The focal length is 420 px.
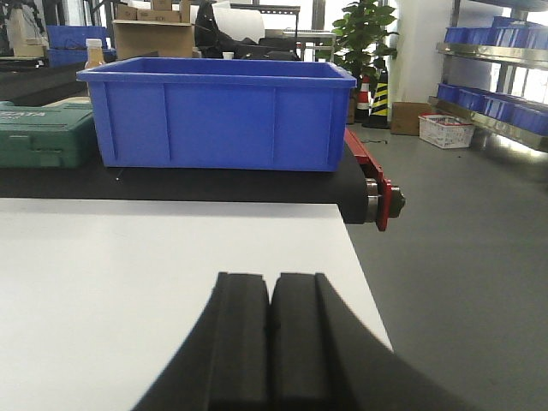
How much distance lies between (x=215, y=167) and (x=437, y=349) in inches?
43.61

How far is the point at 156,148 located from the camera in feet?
2.560

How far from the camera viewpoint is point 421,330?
1555 millimetres

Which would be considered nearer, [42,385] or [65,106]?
[42,385]

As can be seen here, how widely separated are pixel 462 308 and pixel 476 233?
75.8 centimetres

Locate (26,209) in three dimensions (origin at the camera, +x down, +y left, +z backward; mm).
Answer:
(30, 413, -714)

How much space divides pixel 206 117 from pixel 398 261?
151.9 centimetres

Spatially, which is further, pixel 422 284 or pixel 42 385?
pixel 422 284

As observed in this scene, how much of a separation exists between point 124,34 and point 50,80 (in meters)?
1.343

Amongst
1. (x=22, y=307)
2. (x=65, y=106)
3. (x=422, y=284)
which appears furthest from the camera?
(x=422, y=284)

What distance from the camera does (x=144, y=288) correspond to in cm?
51.2

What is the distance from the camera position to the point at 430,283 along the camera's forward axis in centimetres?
183.9

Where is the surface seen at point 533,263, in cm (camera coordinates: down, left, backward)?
(33.7, -120.8, -201.3)

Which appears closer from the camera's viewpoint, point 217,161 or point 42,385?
point 42,385

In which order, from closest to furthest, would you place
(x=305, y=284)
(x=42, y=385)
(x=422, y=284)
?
(x=305, y=284) → (x=42, y=385) → (x=422, y=284)

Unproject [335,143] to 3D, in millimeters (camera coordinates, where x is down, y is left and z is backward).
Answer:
(-87, -110, -771)

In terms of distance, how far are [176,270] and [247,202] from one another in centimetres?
23.9

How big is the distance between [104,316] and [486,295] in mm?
1698

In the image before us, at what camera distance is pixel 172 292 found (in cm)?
50.5

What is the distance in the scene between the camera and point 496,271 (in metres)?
1.951

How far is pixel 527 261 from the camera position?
2030mm

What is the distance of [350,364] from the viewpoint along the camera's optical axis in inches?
3.07

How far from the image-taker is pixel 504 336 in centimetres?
152.9
